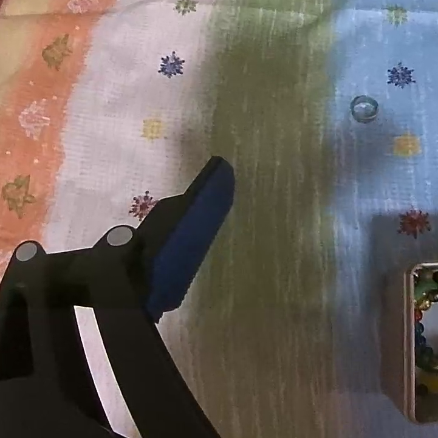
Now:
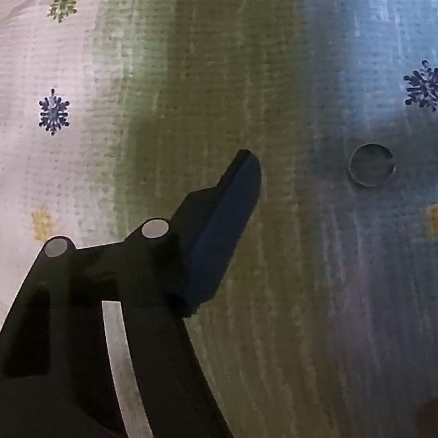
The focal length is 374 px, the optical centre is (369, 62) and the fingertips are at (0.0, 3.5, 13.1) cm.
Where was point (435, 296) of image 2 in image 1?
[395, 188]
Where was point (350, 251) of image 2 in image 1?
[349, 152]
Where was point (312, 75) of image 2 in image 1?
[337, 63]
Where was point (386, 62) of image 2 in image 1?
[378, 61]
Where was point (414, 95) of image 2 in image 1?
[392, 79]
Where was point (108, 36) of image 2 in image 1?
[218, 28]
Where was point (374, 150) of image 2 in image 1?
[367, 101]
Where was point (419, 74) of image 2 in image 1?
[396, 69]
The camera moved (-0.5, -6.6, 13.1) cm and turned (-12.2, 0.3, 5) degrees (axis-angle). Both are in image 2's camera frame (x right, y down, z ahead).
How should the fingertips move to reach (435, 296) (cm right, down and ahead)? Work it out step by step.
In image 1: (395, 188)
Lens distortion: too large to triangulate
Depth ~ 13.0 cm
Right of the camera ~ 2.7 cm
Down from the camera ~ 9.6 cm
From the fingertips = (right, down, depth) - fingertips = (2.7, 9.6, 13.0) - (0.0, 3.5, 13.1) = (2.7, 6.1, -0.1) cm
Between the fingers? no
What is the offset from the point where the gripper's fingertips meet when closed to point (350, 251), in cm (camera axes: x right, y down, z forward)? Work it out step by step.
In image 1: (349, 152)
Lens distortion: too large to triangulate
Depth ~ 13.4 cm
Right of the camera ~ -0.7 cm
Down from the camera ~ 7.5 cm
From the fingertips = (right, down, depth) - fingertips = (-0.7, 7.5, 13.4) - (0.0, 3.5, 13.1) = (-0.7, 4.0, 0.3) cm
Between the fingers? no
